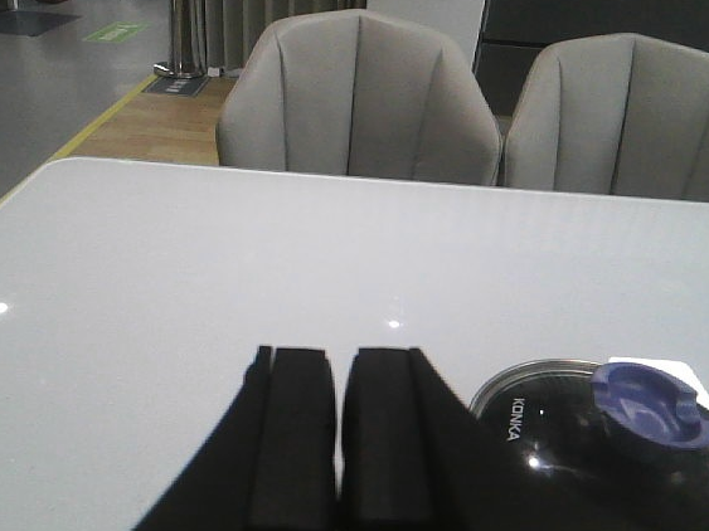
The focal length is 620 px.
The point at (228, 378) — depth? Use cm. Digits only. 50.7
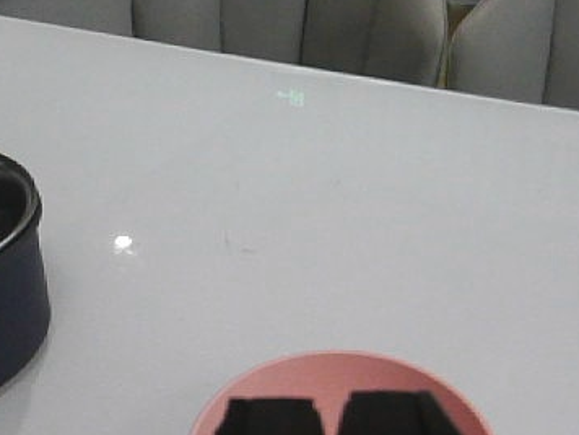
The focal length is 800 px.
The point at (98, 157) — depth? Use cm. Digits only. 73.5
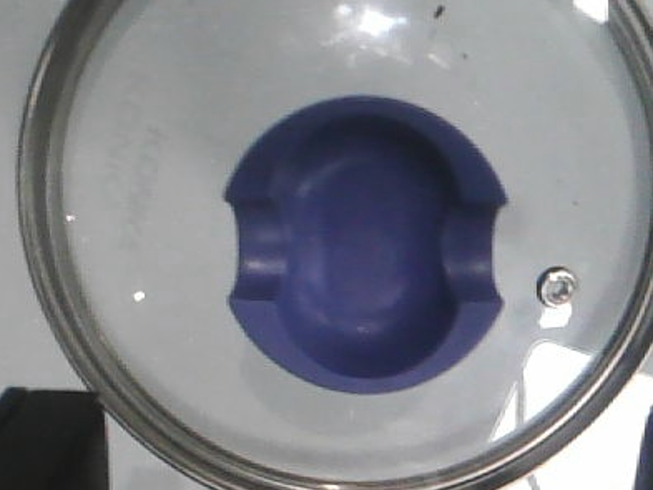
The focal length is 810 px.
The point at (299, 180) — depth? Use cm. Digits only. 16.4
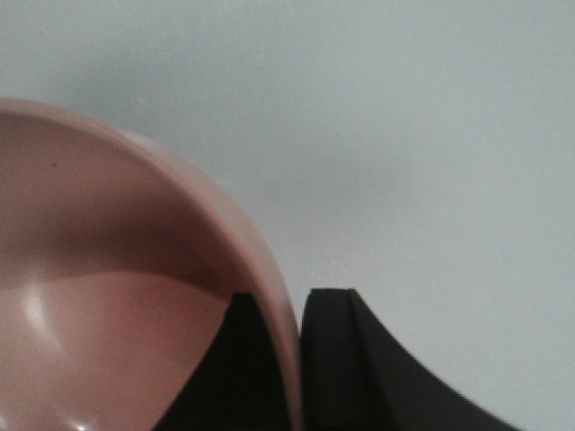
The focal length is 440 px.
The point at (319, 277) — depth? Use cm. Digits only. 22.2
